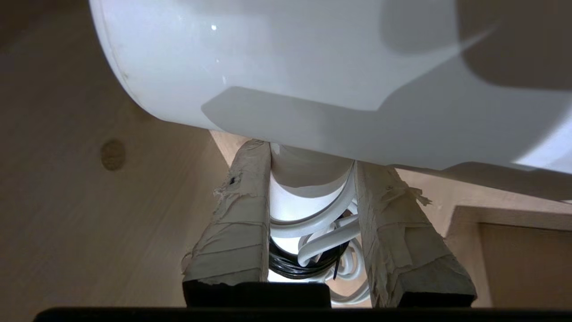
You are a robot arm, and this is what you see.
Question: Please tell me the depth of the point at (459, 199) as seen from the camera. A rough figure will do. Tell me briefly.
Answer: Depth: 177 millimeters.

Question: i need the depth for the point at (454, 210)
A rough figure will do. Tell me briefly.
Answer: About 183 millimeters from the camera.

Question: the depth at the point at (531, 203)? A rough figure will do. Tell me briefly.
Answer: It's roughly 167 millimeters from the lens.

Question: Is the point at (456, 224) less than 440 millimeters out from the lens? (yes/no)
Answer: yes

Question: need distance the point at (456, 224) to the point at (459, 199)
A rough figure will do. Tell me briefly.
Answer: About 25 millimeters.

